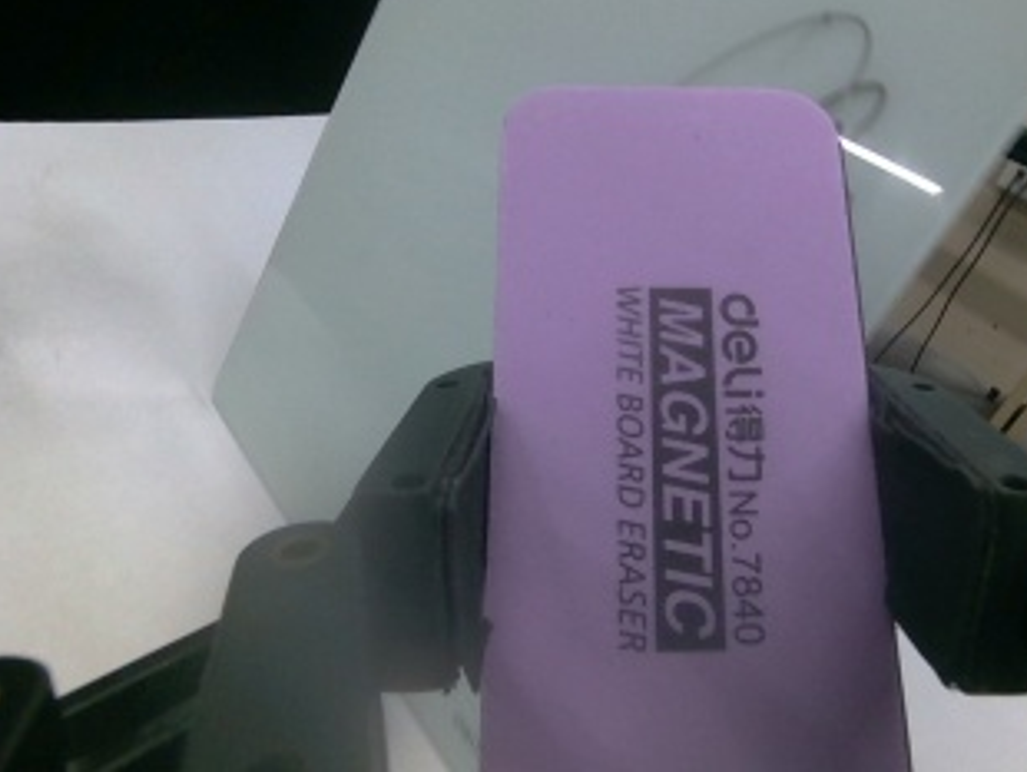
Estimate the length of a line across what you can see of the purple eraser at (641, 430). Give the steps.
True span: about 4.6 cm
Edges: (495, 430), (866, 430)
Span in the image = 866 - 495 = 371 px
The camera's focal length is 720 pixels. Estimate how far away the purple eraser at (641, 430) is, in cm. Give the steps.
Distance = focal length * true span / span in the image = 720 * 4.6 / 371 = 8.9 cm
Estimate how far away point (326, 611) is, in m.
0.06
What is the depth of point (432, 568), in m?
0.07
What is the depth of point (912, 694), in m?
0.28
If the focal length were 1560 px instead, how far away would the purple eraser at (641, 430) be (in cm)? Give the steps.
Distance = focal length * true span / span in the image = 1560 * 4.6 / 371 = 19.3 cm
